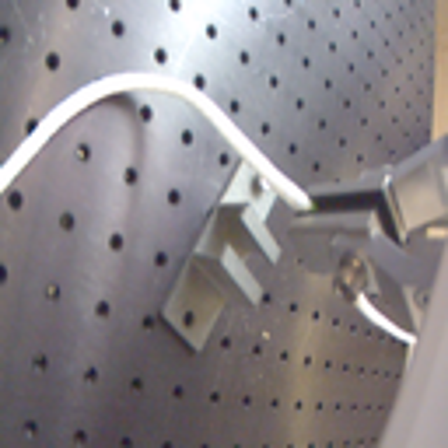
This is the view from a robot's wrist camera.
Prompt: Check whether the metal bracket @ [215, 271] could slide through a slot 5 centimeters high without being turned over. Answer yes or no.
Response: yes

